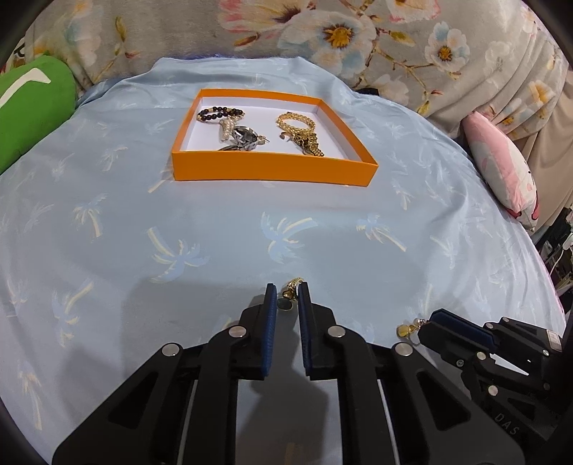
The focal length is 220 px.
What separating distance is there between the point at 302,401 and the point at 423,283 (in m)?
0.141

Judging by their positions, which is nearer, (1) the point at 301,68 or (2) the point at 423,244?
(2) the point at 423,244

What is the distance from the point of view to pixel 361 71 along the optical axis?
424mm

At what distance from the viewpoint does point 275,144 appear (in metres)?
0.254

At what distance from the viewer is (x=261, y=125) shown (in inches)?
11.06

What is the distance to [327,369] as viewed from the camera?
0.208 feet

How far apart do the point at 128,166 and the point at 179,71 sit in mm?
268

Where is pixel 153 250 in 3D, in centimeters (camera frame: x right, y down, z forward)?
(-9.3, 1.3, 13.2)

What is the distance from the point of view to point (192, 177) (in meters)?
0.182

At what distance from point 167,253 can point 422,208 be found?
0.280 meters

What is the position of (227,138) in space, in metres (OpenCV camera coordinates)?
(-0.070, -0.112, 0.239)

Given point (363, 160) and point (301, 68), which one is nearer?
point (363, 160)

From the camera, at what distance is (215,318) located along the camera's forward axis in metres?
0.115

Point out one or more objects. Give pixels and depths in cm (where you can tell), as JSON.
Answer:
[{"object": "orange tray", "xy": [272, 166], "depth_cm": 19.4}, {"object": "gold chain bracelet", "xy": [299, 131]}, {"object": "small gold earring", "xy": [291, 290], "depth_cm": 13.5}, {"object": "floral fabric backrest", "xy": [322, 43]}, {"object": "dark bead bracelet", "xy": [218, 113]}, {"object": "pink cushion", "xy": [501, 172]}]

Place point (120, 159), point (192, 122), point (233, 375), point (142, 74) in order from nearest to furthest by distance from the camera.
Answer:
point (233, 375) < point (120, 159) < point (192, 122) < point (142, 74)

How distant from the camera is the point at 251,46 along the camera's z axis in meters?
0.342

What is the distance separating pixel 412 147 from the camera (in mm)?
364

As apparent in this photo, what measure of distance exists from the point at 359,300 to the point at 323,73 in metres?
0.441
